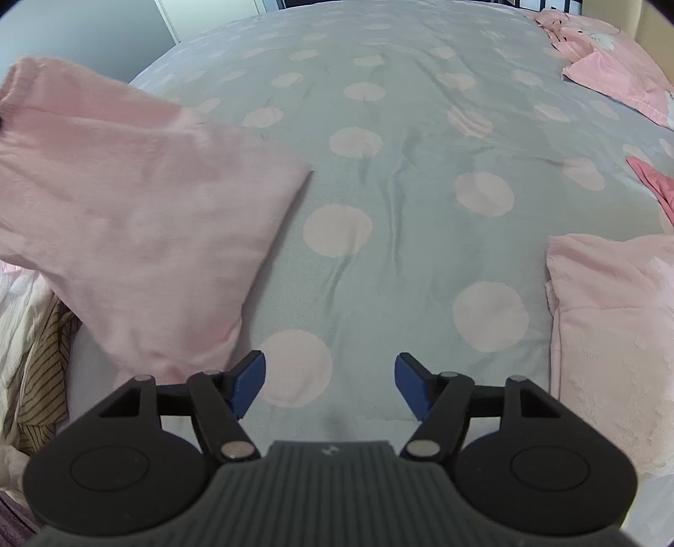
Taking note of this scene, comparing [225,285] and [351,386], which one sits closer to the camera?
[351,386]

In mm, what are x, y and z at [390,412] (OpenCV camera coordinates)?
(46, 100, 231)

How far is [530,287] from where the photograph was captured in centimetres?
25.4

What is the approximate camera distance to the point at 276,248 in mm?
327

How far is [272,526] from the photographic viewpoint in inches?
1.40

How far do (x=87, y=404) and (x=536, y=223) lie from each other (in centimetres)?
55.7

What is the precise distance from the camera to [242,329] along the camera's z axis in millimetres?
290

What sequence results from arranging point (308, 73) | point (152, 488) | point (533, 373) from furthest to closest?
1. point (308, 73)
2. point (533, 373)
3. point (152, 488)

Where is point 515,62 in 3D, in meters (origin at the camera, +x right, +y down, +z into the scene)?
(0.399, -0.484, 0.470)

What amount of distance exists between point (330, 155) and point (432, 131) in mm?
144

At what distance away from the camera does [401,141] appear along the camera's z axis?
0.376m

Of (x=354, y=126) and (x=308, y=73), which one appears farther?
(x=308, y=73)

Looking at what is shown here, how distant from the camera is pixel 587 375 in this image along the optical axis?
0.544 feet

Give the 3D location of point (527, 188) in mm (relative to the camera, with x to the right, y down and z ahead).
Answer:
(229, -113, 308)

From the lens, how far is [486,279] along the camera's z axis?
0.878ft

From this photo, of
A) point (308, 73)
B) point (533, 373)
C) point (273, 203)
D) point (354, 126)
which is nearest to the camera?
point (533, 373)

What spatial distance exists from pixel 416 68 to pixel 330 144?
0.284 meters

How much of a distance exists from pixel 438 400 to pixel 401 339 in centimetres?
18.3

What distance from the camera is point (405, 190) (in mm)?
334

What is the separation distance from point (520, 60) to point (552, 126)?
0.291 m

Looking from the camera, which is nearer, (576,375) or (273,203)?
(576,375)

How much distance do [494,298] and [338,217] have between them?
0.584ft

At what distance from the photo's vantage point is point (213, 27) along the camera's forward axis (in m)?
1.701
